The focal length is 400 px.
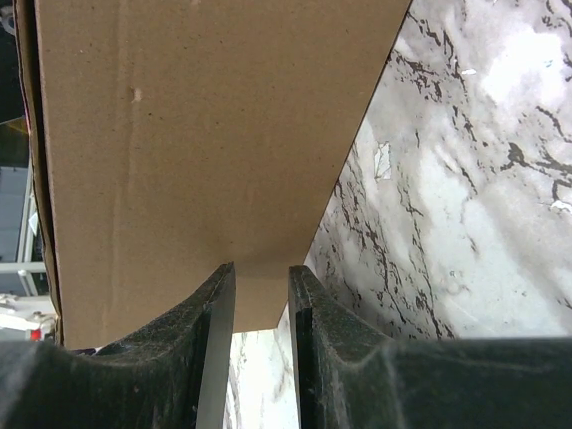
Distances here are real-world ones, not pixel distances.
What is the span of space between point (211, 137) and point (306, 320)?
2.33 inches

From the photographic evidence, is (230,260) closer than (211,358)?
No

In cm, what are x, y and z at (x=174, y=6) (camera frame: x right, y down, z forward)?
(-2.6, -4.9, 9.2)

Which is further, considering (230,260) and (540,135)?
(230,260)

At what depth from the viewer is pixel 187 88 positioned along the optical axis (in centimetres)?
10.5

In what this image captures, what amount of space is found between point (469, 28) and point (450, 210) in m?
0.043

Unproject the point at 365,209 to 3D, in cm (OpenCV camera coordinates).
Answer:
(2.6, -0.2, 12.8)

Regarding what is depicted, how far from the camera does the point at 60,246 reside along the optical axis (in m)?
0.121

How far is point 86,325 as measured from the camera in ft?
0.477

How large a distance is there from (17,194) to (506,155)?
8.394 feet

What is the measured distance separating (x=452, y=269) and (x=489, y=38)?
0.053 m

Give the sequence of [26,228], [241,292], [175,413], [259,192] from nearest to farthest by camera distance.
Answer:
[175,413] → [259,192] → [241,292] → [26,228]

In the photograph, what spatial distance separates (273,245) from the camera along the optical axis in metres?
0.153

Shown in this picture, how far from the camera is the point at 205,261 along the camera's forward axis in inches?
5.77

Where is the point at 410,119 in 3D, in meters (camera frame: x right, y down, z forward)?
(0.035, -0.026, 0.110)

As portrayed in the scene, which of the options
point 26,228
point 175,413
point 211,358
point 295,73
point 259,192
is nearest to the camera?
point 175,413

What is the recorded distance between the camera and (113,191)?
0.116 m

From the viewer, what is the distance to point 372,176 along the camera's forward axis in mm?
125

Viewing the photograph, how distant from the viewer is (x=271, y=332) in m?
0.197

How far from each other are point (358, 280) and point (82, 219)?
0.089 m

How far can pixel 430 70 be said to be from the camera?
10.4cm

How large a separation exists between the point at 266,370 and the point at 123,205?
12.3 cm

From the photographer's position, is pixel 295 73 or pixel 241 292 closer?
pixel 295 73
